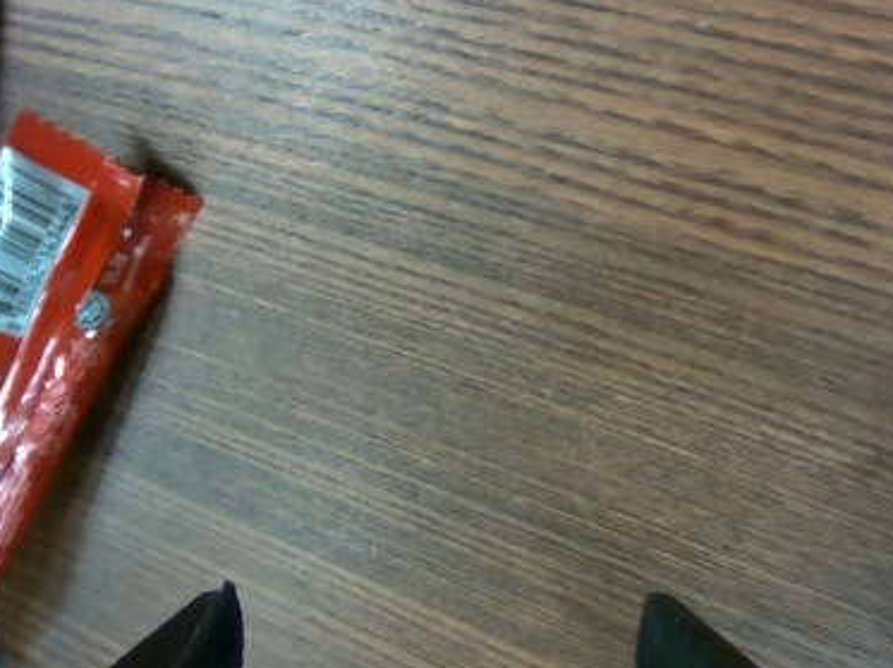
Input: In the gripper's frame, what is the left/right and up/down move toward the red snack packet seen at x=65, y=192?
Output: Move 6.5 cm to the left and 3.9 cm up.
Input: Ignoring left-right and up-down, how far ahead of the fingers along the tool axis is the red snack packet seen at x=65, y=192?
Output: I'd say 6.1 cm.
